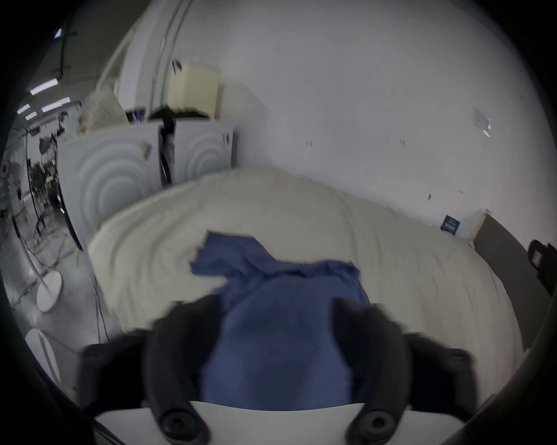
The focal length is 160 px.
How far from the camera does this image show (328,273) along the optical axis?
0.351 metres

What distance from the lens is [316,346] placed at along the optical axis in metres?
0.210

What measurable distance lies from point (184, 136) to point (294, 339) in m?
1.053

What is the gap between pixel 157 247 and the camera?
34.4 centimetres

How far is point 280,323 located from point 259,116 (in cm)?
138.5

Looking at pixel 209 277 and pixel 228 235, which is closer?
pixel 209 277

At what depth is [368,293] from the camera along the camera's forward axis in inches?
12.97

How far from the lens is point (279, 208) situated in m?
0.627

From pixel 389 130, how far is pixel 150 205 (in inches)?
53.89

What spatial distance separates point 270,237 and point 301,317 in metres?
0.251

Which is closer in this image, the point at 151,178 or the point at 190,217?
the point at 190,217

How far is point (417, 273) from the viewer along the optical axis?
40.1cm

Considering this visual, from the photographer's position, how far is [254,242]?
0.424 metres

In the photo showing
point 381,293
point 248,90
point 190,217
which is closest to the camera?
point 381,293

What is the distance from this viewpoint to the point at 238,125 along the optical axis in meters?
1.255

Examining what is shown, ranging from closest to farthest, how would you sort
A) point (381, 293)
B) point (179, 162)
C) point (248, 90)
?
point (381, 293)
point (179, 162)
point (248, 90)

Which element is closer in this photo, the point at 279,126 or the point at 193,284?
the point at 193,284

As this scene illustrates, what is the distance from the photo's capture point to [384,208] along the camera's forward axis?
0.900m

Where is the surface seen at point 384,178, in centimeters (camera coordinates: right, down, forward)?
(73.3, -30.9, 97.1)

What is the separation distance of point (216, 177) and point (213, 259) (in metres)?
0.624

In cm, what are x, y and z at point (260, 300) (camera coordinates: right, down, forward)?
(-3.3, 13.6, 27.1)

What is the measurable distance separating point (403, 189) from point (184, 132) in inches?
57.42

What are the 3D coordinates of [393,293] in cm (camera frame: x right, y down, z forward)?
(29.4, 18.0, 33.4)
